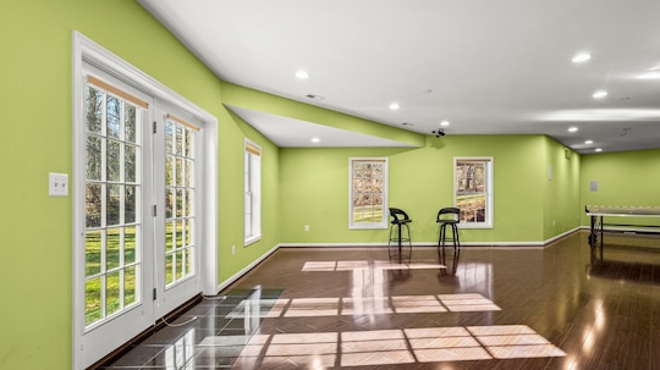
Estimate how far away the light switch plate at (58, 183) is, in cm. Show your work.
Edge pixels: (58, 172), (58, 196)
Actual size ≈ 13.3 cm
Size in pixels = 196 - 172 = 24 px
Focal length ≈ 340 px
Depth = focal length × actual size / size in pixels = 340 × 13.3 / 24 = 188.4 cm
